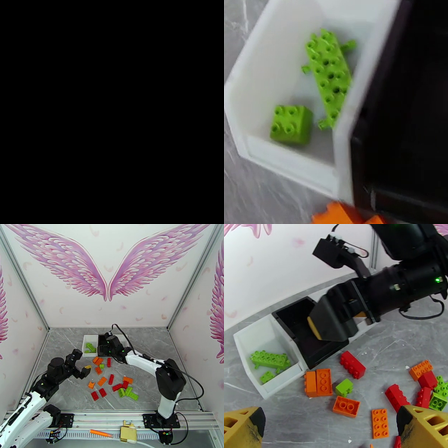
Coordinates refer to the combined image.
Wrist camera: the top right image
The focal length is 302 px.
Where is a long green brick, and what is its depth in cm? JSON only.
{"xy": [329, 73], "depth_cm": 26.9}
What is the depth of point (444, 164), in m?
0.225
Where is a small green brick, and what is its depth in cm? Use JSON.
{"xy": [291, 123], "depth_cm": 26.0}
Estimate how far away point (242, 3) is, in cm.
39.6
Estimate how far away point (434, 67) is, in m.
0.257
